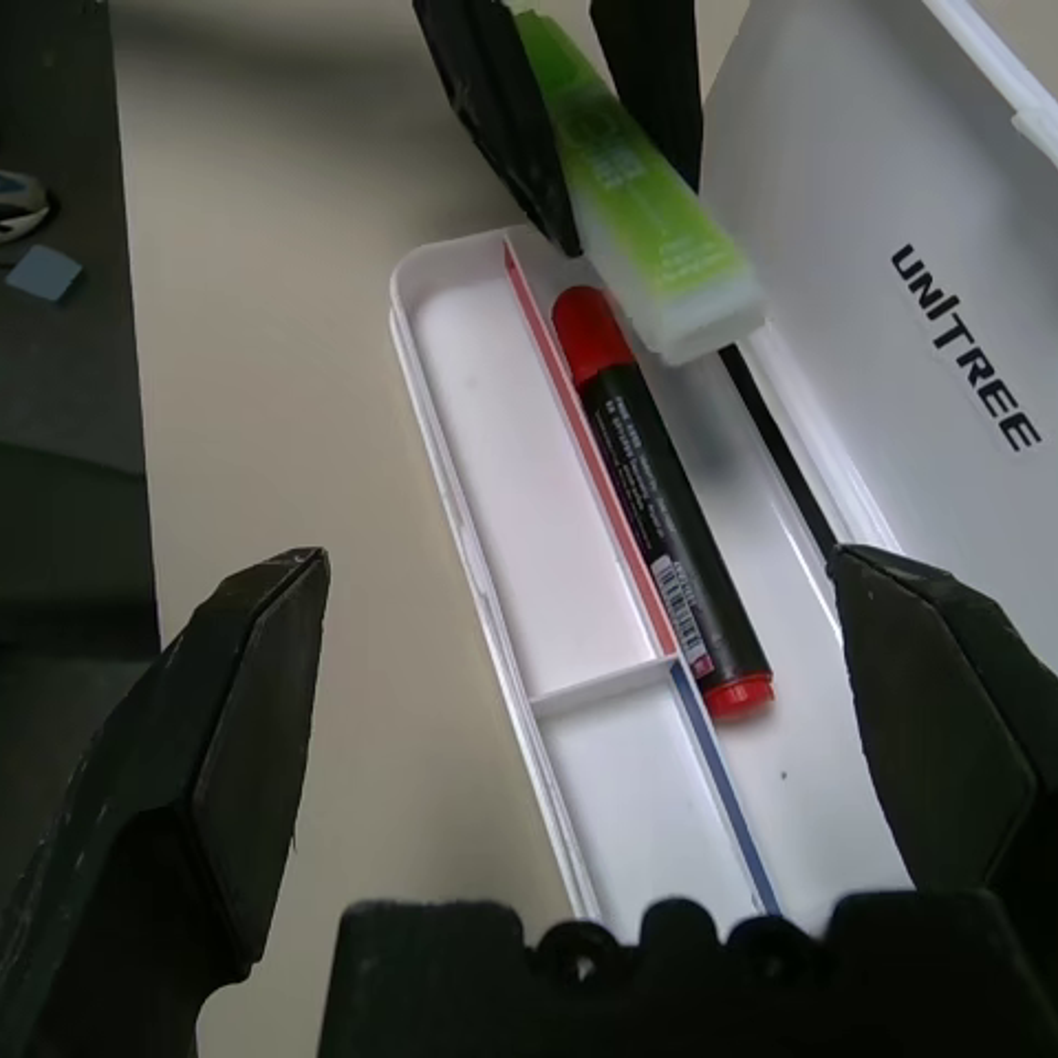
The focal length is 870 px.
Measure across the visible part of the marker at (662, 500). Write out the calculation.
Real span: about 1.7 cm
Endpoints: (627, 516), (690, 489)
Apparent span = sqrt((690 - 627)^2 + (516 - 489)^2) = 69 px
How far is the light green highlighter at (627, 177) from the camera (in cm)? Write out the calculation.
Real span: about 2.2 cm
Endpoints: (574, 213), (660, 155)
Apparent span = sqrt((660 - 574)^2 + (213 - 155)^2) = 104 px
Distance from the camera = focal length * real span / apparent span = 870 * 2.2 / 104 = 18.4 cm
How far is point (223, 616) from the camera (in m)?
0.098
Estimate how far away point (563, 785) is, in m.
0.192
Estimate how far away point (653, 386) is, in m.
0.239
